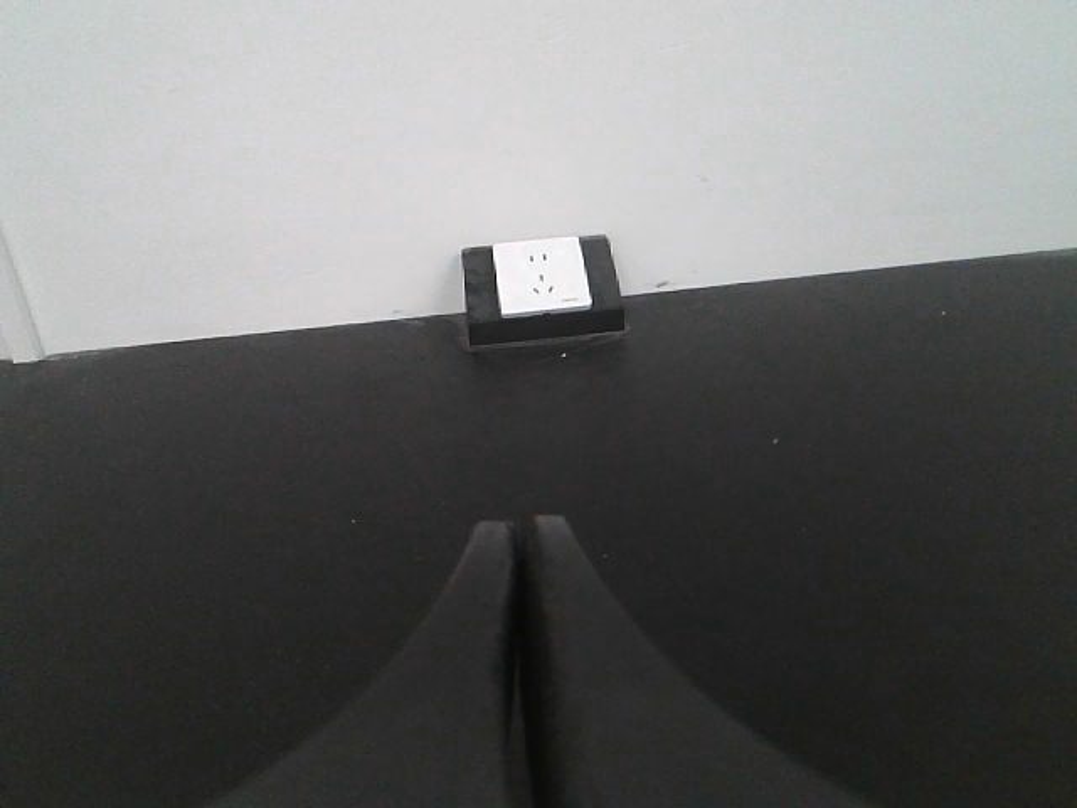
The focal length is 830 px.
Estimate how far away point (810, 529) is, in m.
0.49
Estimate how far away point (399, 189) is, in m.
0.79
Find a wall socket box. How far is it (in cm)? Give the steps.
Location: (532, 290)
Edges: (466, 299), (617, 280)
Size in the image = √((617 − 466)² + (299 − 280)²) = 152 px
Actual size ≈ 14.3 cm
Depth = focal length × actual size ÷ size in the image = 830 × 14.3 ÷ 152 = 78.1 cm
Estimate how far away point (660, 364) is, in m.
0.71
